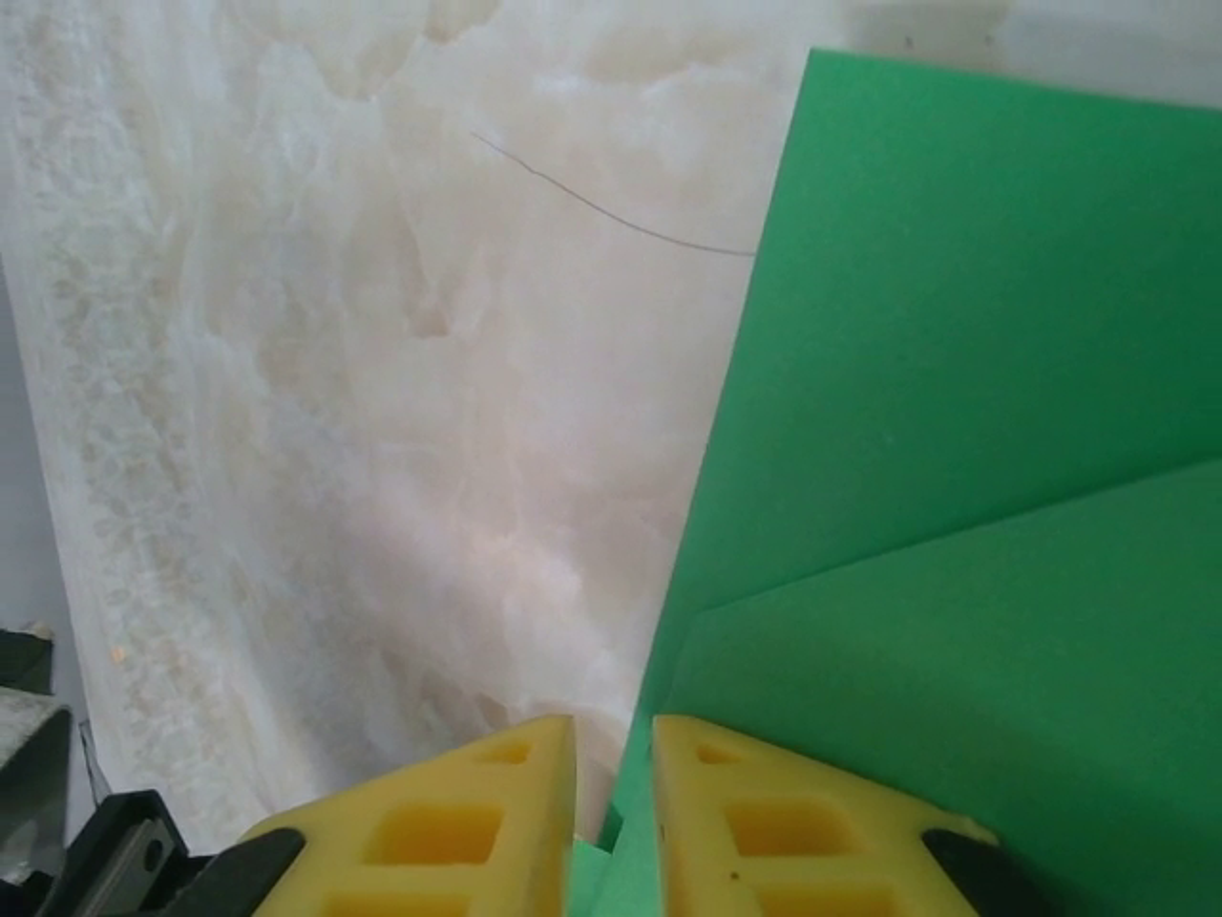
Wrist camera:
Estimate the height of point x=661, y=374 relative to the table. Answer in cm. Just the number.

0.0

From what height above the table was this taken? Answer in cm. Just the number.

6.9

